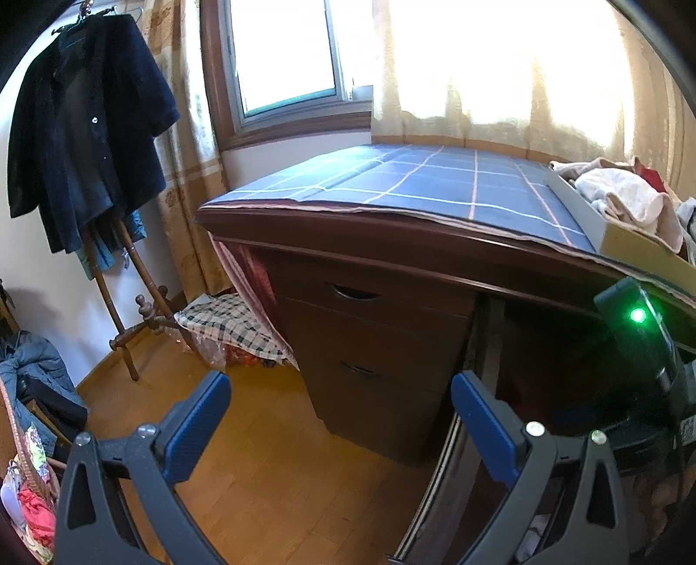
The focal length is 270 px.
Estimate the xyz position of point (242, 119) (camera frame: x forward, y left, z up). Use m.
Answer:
(0.963, 0.454, 0.822)

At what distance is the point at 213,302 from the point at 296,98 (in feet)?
3.283

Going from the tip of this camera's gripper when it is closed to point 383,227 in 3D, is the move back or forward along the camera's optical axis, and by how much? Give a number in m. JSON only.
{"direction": "forward", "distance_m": 0.082}

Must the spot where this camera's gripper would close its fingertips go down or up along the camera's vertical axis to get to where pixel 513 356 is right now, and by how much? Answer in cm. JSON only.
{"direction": "down", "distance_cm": 3.3}

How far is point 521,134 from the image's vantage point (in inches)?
18.54

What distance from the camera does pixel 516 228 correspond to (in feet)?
0.554

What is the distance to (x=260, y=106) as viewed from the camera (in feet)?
3.005

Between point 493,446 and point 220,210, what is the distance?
1.183ft

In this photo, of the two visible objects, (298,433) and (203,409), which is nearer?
(203,409)

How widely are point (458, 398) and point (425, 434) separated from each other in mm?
482

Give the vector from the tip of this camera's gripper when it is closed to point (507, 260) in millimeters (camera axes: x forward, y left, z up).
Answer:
(45, -129, 64)

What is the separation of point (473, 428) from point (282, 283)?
0.354m

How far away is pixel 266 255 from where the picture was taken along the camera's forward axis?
0.386 metres

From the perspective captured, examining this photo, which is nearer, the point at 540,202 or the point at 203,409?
the point at 203,409

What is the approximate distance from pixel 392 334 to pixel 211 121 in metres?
1.260

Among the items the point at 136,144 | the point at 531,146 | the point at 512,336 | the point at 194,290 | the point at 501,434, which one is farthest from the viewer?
the point at 194,290

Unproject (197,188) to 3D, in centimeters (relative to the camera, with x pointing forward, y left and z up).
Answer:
(104.4, 67.3, 51.4)

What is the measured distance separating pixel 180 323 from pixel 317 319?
2.610 ft

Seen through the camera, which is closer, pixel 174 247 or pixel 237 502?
pixel 237 502

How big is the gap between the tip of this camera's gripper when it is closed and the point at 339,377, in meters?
0.375

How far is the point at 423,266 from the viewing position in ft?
0.748

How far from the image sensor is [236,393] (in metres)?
0.937

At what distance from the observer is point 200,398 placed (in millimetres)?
83

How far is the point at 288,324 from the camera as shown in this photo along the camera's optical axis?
1.529 feet

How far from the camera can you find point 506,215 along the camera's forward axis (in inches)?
7.56

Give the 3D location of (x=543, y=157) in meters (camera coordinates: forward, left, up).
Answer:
(0.475, -0.532, 0.369)

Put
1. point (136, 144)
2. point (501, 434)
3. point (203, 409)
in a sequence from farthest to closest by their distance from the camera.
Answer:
point (136, 144) > point (203, 409) > point (501, 434)
